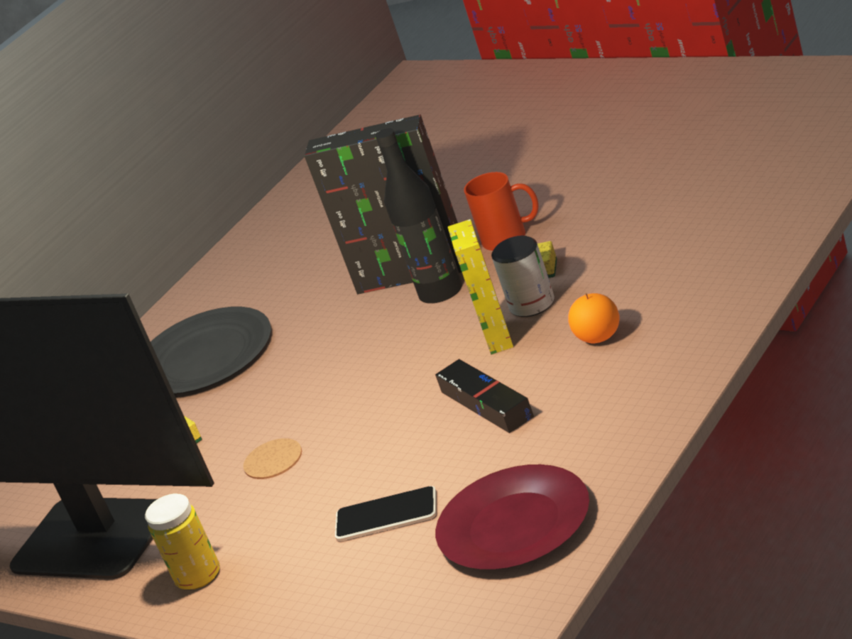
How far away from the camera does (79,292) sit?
3.379 m

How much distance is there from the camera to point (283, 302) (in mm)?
3396

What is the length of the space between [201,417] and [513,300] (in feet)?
1.743

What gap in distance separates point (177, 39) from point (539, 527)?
4.284 feet

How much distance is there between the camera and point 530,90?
379.0 cm

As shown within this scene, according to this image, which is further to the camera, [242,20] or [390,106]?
[390,106]

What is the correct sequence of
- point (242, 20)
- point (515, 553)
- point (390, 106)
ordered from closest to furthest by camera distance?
point (515, 553) → point (242, 20) → point (390, 106)

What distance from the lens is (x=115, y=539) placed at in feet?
9.633

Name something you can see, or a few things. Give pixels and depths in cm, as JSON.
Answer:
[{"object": "phone", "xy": [385, 513], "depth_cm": 279.1}, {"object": "plate", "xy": [210, 346], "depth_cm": 334.0}]

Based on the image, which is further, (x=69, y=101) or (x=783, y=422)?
(x=783, y=422)

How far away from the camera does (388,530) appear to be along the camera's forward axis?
109.07 inches

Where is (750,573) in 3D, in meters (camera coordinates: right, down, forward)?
(0.581, 0.454, 3.558)

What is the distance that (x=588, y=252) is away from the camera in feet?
10.598

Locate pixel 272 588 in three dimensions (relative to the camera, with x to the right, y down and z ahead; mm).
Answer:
(-212, 371, 2740)

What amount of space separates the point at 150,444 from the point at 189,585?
204 mm

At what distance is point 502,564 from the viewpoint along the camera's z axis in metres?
2.610

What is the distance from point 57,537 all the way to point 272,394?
0.411 m

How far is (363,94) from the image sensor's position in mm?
3985
